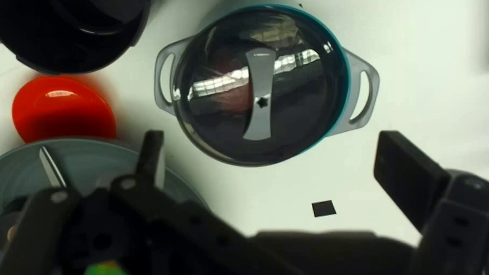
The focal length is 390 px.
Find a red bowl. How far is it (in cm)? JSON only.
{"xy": [61, 110], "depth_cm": 35.5}
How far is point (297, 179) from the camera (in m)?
0.379
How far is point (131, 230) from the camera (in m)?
0.109
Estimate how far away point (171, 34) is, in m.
0.329
